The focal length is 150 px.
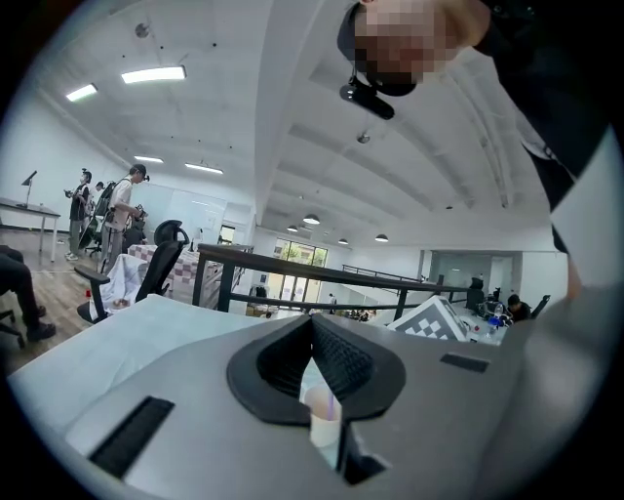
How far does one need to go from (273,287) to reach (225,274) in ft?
20.523

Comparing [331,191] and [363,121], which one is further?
[331,191]

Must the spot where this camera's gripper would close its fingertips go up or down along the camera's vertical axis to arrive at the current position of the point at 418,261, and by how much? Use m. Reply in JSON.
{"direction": "down", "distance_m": 0.490}

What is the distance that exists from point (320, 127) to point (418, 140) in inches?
73.34

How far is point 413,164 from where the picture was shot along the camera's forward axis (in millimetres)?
2639

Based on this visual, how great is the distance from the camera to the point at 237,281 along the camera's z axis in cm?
258.0

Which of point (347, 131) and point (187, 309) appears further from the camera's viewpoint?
point (347, 131)

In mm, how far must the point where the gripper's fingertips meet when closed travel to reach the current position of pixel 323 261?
6561

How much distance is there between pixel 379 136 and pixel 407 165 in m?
1.137

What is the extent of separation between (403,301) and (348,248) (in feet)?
19.921

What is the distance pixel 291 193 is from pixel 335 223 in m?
2.420

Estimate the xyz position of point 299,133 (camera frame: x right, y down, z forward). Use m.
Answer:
(-0.228, -2.310, 2.553)

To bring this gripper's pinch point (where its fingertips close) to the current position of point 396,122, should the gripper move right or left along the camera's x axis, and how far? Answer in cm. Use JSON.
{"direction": "right", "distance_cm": 137.3}

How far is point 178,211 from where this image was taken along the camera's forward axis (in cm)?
351.3

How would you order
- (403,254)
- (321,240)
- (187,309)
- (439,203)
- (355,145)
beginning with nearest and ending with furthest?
(187,309), (355,145), (439,203), (403,254), (321,240)

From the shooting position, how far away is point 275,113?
924mm

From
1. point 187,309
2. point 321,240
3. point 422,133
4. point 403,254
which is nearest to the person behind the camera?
point 187,309

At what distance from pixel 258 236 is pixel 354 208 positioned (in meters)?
4.035

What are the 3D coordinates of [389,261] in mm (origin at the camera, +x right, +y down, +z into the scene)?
(3170, 610, 5470)

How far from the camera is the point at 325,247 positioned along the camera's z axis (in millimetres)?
6591

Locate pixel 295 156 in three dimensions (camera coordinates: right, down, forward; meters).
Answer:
(-0.379, -2.253, 3.338)

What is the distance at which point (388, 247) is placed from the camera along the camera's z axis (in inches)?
222.09

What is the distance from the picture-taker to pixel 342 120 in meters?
2.091

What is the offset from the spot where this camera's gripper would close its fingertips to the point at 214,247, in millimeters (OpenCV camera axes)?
(-499, -46, 552)

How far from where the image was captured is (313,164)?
353.5 cm

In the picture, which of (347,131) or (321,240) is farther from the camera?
(321,240)

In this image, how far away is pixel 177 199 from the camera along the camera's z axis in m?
3.487
